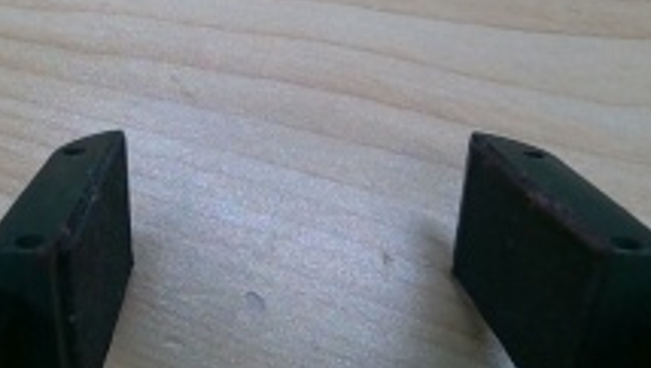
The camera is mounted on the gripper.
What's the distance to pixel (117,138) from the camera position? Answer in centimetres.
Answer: ~8.7 cm
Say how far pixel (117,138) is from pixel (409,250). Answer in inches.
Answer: ~2.0 in
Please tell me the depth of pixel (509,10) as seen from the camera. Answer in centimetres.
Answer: ~13.8 cm
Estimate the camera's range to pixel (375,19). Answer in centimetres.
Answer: ~13.4 cm
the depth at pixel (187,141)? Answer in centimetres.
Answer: ~11.6 cm
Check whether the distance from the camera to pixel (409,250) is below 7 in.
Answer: yes
